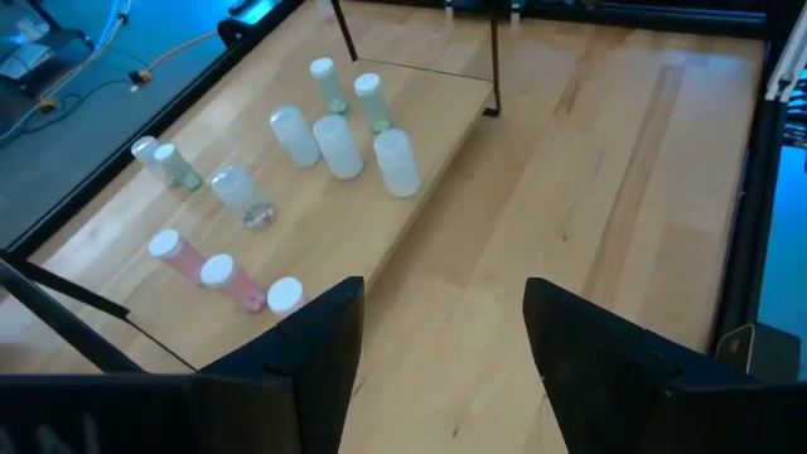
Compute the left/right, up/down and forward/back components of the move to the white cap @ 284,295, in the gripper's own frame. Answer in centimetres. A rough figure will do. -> Measured from the fingertips in gripper coordinates, the white cap @ 284,295 lies 10 cm left, 9 cm down and 16 cm forward.
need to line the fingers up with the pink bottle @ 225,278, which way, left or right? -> Pretty sure it's left.
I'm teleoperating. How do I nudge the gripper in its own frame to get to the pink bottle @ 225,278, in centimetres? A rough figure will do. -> Move 15 cm left, 8 cm down and 18 cm forward.
